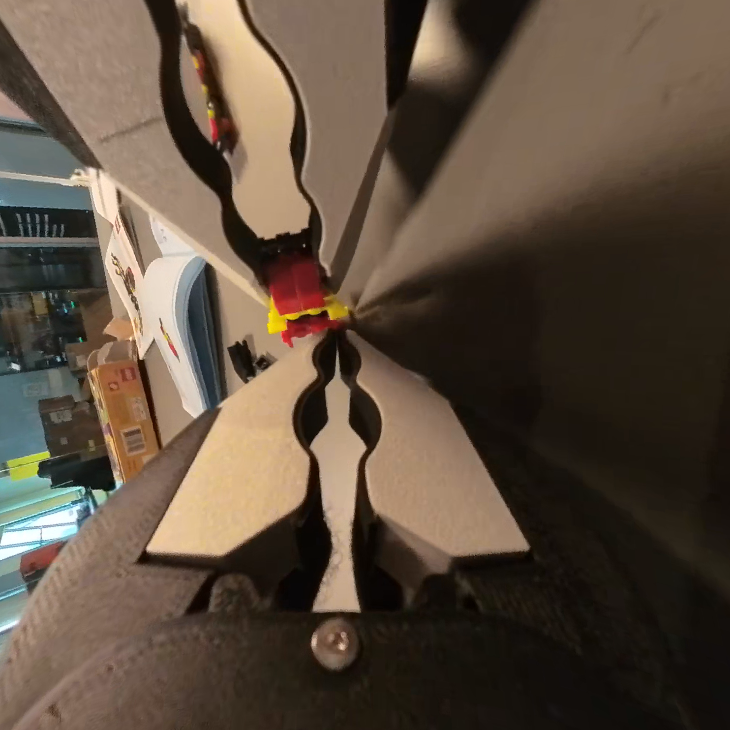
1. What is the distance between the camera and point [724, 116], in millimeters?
That's 71 millimeters.
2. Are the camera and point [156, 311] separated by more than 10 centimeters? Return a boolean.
true
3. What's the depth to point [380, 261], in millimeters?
Around 136 millimeters.
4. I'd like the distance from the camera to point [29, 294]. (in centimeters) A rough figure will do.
Roughly 426 centimeters.
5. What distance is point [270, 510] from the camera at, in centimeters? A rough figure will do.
Roughly 7 centimeters.
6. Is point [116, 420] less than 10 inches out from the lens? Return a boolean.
false
